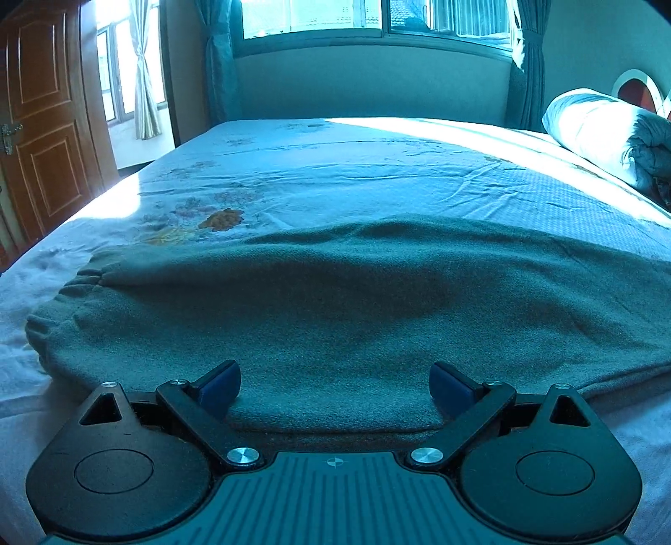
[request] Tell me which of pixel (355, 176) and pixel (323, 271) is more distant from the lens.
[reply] Pixel (355, 176).
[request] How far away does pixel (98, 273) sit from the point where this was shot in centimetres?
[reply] About 21.1 centimeters.
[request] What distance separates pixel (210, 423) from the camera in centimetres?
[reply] About 7.3 centimeters.
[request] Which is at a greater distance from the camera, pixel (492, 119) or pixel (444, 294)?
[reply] Pixel (492, 119).
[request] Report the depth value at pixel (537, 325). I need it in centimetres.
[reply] About 18.9 centimeters.
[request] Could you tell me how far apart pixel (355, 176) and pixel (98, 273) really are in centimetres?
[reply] About 38.7 centimeters.
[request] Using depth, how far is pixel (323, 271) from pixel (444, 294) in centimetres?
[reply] About 8.5 centimeters.
